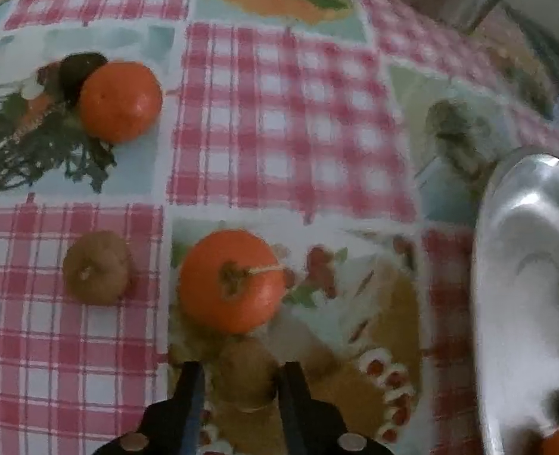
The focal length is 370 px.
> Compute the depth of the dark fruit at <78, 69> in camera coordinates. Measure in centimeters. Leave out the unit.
14.2
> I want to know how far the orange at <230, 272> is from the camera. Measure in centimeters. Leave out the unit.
11.3
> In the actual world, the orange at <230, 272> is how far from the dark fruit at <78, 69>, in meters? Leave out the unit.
0.122
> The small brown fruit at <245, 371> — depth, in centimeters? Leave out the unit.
11.2
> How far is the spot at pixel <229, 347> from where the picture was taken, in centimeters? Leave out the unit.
12.0
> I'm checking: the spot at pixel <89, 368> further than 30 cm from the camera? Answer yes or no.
no
